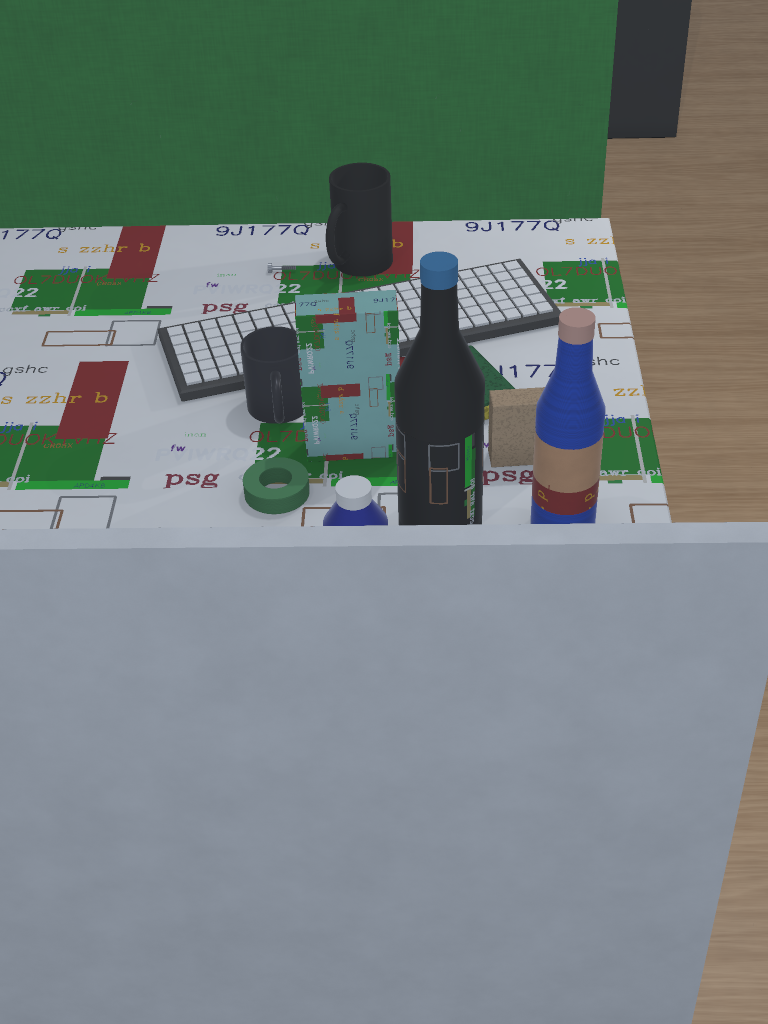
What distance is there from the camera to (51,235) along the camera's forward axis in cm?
175.4

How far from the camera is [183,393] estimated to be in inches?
57.88

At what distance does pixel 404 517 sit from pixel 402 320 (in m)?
0.377

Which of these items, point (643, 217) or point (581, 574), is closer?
point (581, 574)

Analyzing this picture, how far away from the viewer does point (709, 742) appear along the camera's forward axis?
1.033m

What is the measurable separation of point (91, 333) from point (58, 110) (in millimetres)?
414

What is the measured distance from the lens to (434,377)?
3.737 feet

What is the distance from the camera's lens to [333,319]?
1.287 metres

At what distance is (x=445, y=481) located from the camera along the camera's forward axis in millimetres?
1197

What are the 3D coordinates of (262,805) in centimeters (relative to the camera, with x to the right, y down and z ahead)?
(-9.5, 22.9, 109.3)

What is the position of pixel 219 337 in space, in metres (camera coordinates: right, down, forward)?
(-0.180, -0.191, 1.538)

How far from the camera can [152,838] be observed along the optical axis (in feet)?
3.686

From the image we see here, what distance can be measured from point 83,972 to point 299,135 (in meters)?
1.092

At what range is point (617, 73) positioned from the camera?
3348 millimetres

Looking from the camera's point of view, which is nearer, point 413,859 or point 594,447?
point 413,859

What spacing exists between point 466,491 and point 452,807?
277 millimetres

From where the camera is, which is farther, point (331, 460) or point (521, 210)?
point (521, 210)

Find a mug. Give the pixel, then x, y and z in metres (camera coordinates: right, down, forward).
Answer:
(360, 219), at (-0.027, -0.335, 1.608)

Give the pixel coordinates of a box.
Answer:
[512, 426]
